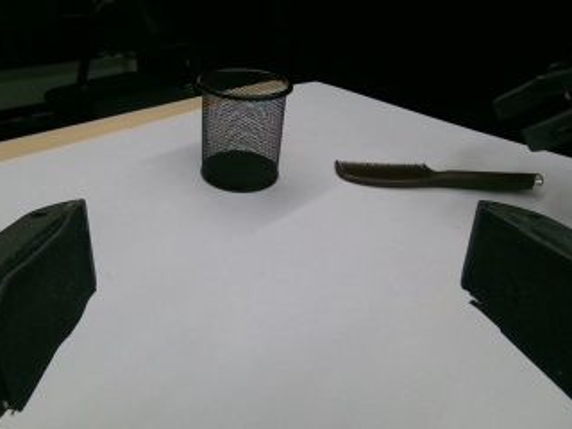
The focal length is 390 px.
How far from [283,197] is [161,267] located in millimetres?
147

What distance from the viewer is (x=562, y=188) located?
0.475m

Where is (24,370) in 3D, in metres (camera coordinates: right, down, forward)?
(-0.047, 0.028, 0.066)

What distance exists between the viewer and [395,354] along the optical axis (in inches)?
9.80

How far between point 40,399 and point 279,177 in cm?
29.4

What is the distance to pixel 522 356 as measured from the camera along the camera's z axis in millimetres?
260

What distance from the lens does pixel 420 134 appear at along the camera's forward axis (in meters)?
0.566

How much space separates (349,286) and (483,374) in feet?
0.322

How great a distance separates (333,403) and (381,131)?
1.401 feet

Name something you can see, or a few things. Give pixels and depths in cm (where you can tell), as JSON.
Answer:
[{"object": "black mesh cup", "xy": [243, 129]}, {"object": "comb", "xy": [410, 176], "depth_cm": 43.4}]

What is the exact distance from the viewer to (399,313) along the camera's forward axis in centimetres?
27.9

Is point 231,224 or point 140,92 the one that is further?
point 140,92

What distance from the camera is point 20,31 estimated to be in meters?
1.546

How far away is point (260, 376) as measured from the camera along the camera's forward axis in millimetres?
223

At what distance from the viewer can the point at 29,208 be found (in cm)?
32.4

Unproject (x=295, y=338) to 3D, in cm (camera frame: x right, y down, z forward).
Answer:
(0.6, 7.9, 24.9)

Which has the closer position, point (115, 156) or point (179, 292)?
point (179, 292)

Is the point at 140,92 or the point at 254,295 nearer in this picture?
the point at 254,295
